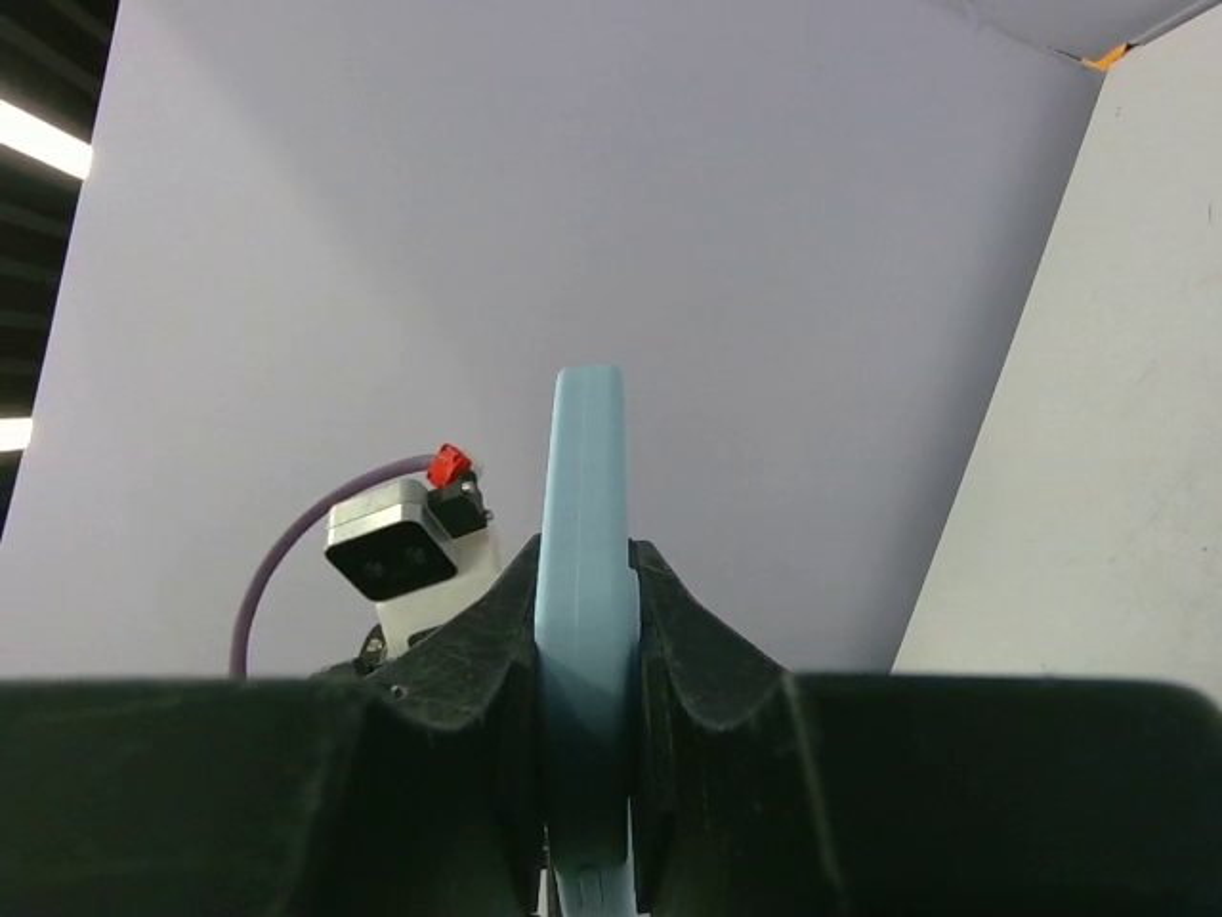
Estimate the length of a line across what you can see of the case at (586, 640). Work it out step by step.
True span ≈ 1.3 cm
Edge pixels: (535, 640), (638, 640)
Span in pixels = 638 − 535 = 103 px
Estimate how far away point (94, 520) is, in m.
0.753
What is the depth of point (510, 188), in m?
0.746
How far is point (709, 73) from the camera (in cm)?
75.1
